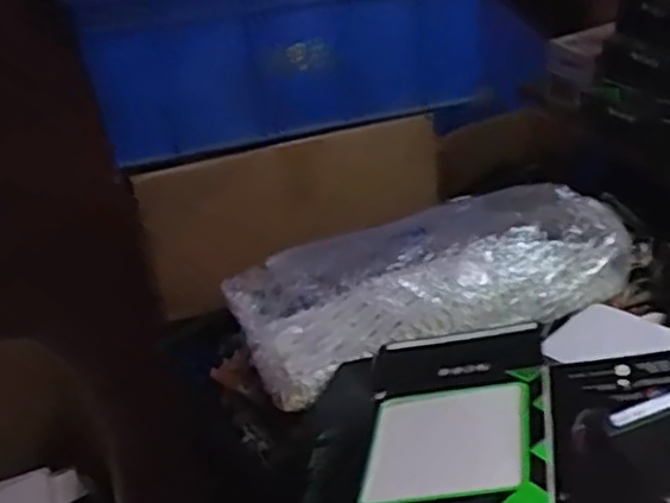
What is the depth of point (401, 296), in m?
0.742
